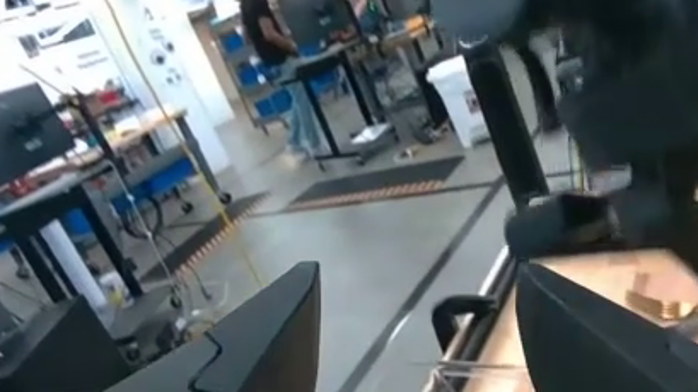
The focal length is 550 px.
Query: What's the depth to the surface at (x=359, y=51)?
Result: Approximately 4749 mm.
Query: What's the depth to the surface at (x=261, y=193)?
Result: Approximately 5066 mm.
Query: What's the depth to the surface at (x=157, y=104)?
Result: Approximately 5293 mm.
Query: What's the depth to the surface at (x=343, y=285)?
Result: Approximately 2876 mm.
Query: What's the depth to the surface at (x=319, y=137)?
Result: Approximately 5305 mm.
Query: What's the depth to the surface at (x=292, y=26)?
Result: Approximately 4534 mm.
